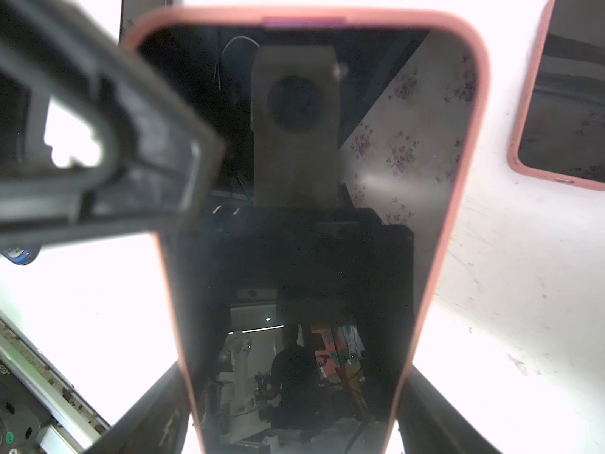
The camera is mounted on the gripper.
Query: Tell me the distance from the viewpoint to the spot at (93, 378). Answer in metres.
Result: 0.247 metres.
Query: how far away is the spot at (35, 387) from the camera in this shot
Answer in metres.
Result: 0.255 metres.
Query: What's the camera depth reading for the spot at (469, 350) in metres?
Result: 0.201 metres.
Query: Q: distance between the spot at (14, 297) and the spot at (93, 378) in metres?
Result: 0.146 metres.
